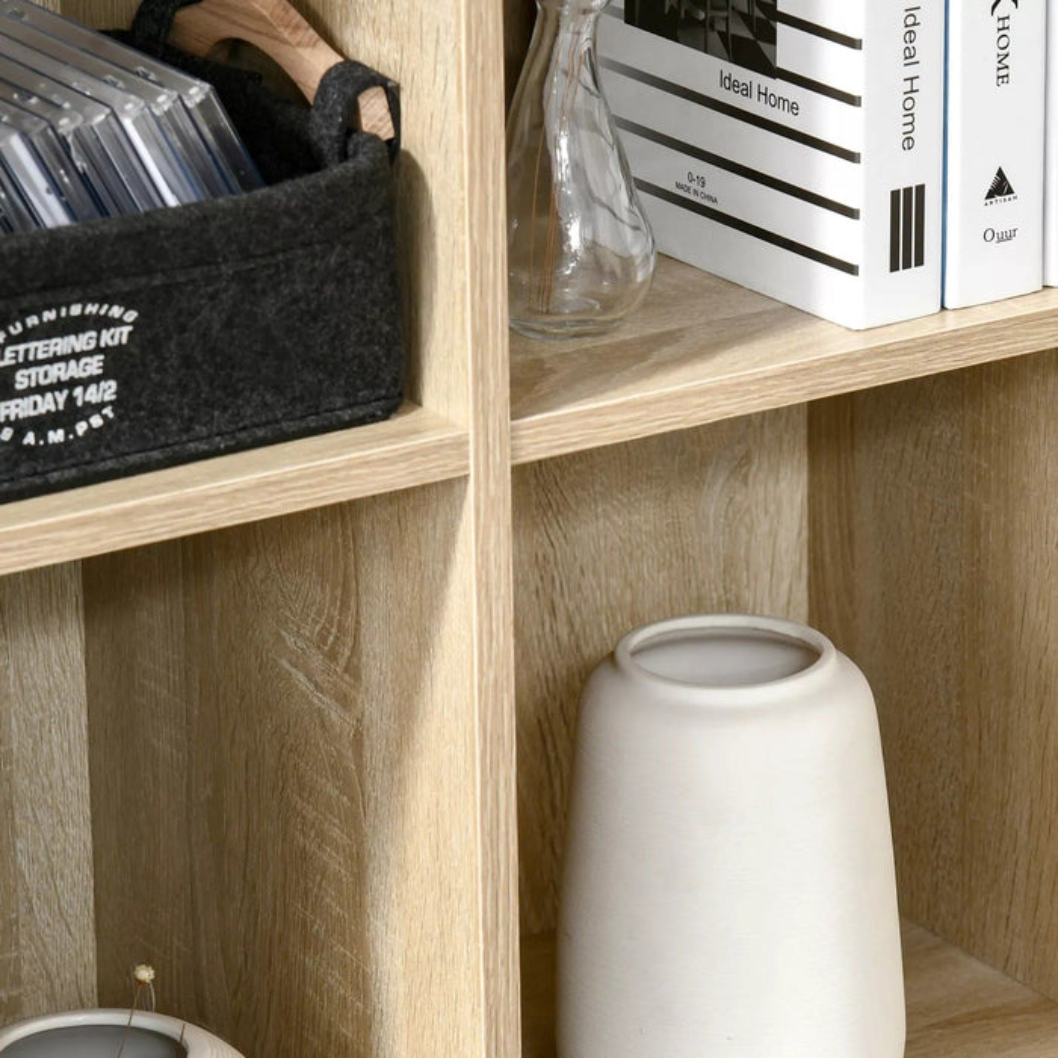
The white ceramic vase seen at (727, 854) is approximately 0.12 metres in width.
Measured end to end, the vase rim opening seen at (724, 655) is approximately 0.09 metres.
Along the camera's viewing axis, the white ceramic vase seen at (727, 854) is 1.12 metres out.
The vase rim opening seen at (724, 655) is at a depth of 1.20 metres.
